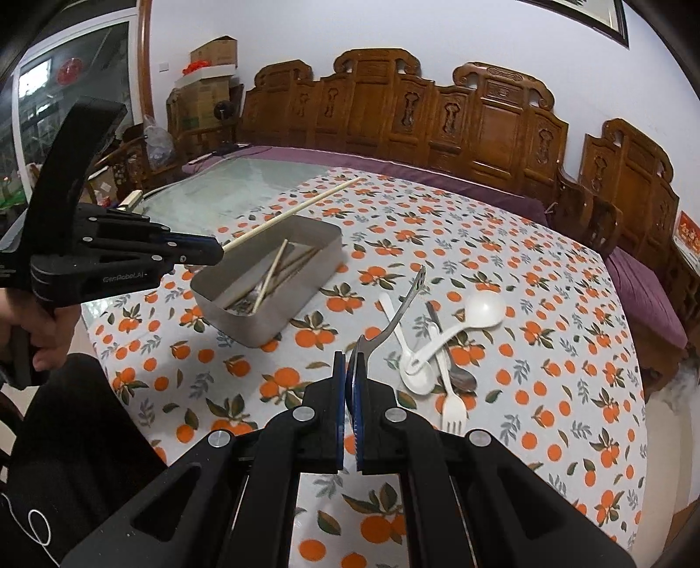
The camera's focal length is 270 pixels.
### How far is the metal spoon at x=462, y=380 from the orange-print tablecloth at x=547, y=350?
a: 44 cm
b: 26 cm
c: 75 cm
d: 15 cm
d

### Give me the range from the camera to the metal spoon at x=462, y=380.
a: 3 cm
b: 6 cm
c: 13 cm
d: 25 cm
d

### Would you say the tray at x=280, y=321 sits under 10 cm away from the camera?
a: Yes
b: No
b

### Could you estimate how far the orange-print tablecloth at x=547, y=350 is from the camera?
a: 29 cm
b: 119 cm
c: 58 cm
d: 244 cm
a

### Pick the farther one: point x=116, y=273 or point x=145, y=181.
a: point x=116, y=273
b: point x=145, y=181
b

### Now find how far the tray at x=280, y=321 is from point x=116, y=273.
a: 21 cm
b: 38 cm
a

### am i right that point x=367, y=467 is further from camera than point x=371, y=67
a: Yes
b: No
b

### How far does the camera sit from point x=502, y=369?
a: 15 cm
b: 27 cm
b

